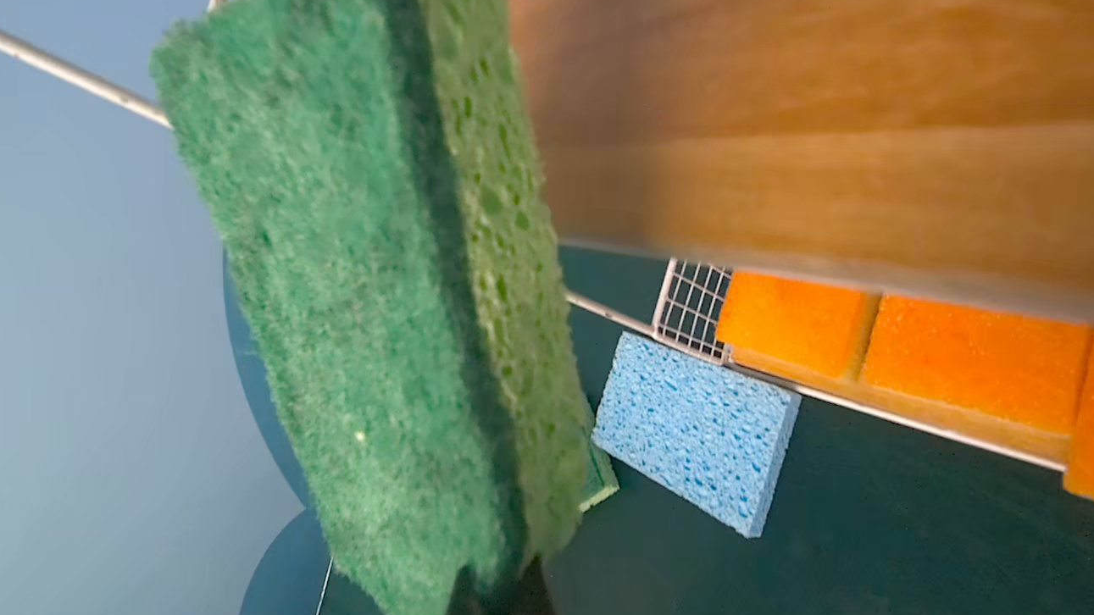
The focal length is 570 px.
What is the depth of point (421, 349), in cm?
7.6
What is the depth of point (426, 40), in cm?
6.3
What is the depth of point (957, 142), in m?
0.070
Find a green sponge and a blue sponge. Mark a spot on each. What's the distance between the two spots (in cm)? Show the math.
Green sponge: pixel (341, 89), depth ~ 6.8 cm
Blue sponge: pixel (697, 424), depth ~ 33.7 cm
Gap across the image ~ 17.7 cm
Depth gap = 33.7 - 6.8 = 26.9 cm
Straight-line distance = sqrt(gap across the image**2 + depth gap**2) = sqrt(17.7**2 + 26.9**2) = 32.2 cm
